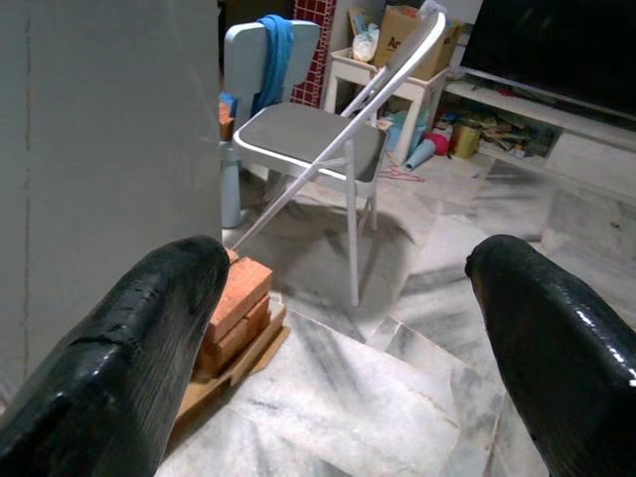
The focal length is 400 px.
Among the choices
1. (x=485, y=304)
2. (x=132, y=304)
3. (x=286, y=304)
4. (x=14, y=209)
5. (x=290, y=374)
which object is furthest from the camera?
(x=286, y=304)

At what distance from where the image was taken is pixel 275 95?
120.4cm

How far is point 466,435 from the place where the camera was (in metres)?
0.913

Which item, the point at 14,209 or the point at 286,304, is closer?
the point at 14,209

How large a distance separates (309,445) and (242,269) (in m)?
0.406

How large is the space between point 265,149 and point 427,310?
662mm

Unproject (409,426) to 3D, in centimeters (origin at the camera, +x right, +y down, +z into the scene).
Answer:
(20.8, 43.7, 91.0)

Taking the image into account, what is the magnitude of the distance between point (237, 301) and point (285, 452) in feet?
1.073

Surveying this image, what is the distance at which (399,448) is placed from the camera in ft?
2.853

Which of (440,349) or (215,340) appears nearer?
(215,340)

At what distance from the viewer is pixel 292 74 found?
1.226m

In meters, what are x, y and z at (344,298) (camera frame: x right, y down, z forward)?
(0.077, 0.191, 1.185)

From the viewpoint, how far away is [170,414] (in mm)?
76

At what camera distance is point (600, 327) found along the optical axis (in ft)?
0.205

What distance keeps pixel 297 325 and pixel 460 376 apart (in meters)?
0.440

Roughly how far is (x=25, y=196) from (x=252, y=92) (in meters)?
0.820

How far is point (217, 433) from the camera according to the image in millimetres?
839

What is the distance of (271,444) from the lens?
84.0 centimetres

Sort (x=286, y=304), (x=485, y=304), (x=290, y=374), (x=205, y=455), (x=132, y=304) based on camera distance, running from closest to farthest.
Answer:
(x=132, y=304), (x=485, y=304), (x=205, y=455), (x=290, y=374), (x=286, y=304)

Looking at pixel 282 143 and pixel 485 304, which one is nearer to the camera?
pixel 485 304

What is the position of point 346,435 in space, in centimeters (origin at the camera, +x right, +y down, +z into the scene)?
(6.1, 44.0, 87.6)

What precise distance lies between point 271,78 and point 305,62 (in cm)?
17.1

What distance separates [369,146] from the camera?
1101 mm
